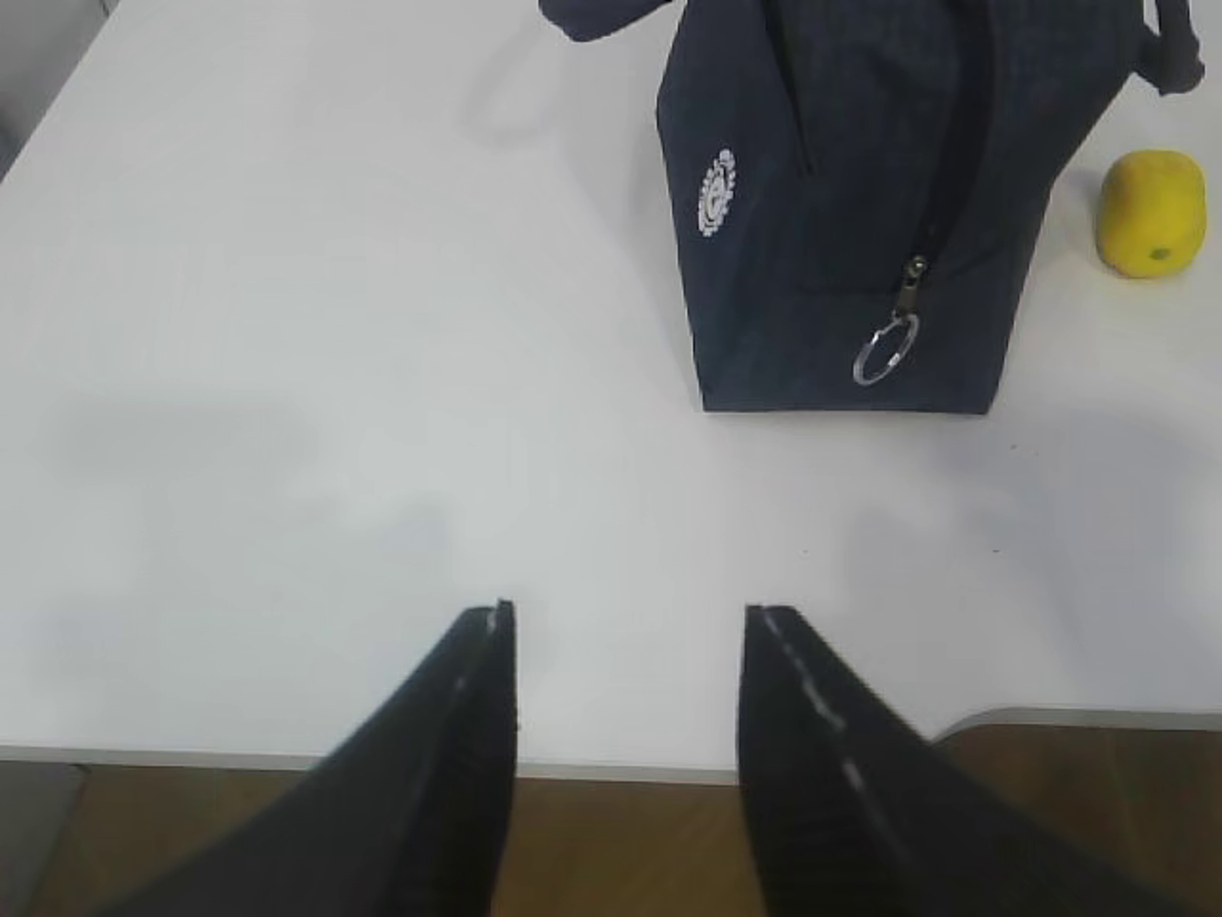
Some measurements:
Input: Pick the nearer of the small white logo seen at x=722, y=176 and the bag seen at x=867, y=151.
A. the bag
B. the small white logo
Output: A
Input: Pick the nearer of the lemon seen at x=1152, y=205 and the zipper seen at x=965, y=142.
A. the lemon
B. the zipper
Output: B
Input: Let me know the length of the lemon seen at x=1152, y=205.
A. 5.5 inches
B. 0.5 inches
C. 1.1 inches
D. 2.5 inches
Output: D
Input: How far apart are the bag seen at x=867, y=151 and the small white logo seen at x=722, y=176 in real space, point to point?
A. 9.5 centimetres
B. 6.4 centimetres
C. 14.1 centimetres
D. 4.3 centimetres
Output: A
